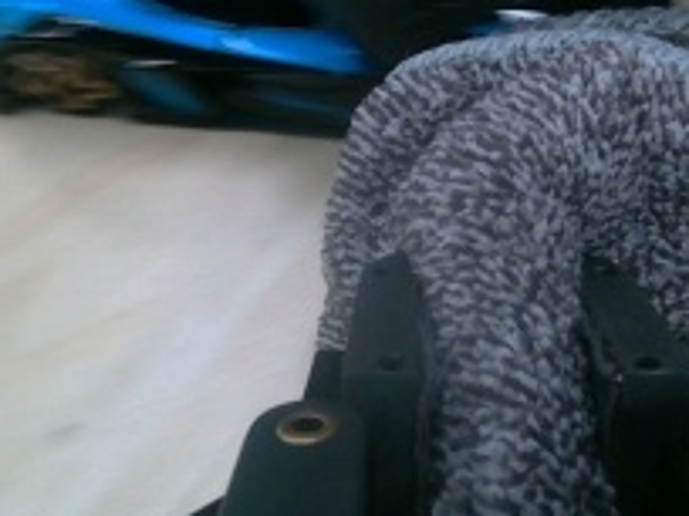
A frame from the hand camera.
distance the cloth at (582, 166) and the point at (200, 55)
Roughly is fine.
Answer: 8 cm
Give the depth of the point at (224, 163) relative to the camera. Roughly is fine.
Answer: 16 cm
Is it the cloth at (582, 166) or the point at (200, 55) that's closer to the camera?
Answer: The cloth at (582, 166)
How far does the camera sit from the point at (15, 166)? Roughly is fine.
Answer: 15 cm
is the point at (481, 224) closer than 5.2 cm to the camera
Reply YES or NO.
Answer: NO
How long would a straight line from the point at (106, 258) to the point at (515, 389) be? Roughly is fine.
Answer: 10 cm
